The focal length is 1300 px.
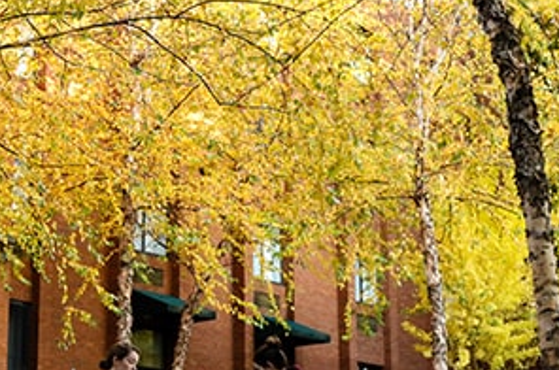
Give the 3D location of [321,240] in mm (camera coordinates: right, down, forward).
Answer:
(674, 891, 20956)

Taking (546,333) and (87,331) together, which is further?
(87,331)

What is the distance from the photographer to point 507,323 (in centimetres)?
2834

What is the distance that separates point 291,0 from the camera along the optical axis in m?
17.4

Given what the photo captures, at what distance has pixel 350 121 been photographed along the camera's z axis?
13.9m

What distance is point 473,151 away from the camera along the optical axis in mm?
21606

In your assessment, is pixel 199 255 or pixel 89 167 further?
pixel 199 255

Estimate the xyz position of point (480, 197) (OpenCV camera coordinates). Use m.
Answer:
(3.34, 0.20, 22.01)

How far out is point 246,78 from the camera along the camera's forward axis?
12.5 metres

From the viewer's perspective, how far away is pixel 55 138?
14888 millimetres

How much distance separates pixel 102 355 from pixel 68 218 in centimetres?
753

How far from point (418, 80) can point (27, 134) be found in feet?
25.5

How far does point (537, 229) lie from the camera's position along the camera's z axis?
11.0 m

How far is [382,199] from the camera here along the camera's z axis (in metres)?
21.9

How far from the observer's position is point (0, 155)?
585 inches

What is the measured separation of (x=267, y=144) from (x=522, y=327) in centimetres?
1293

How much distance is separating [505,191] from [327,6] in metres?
10.6

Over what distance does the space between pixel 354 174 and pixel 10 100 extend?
747 centimetres

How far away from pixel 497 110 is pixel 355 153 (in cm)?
558

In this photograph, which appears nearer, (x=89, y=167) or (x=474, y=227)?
(x=89, y=167)

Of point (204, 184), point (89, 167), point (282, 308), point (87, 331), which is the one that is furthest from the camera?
point (282, 308)

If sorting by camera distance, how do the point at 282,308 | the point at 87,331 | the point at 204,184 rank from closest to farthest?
the point at 204,184 → the point at 87,331 → the point at 282,308

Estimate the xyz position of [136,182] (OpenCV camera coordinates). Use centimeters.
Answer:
(-163, -3, 1482)
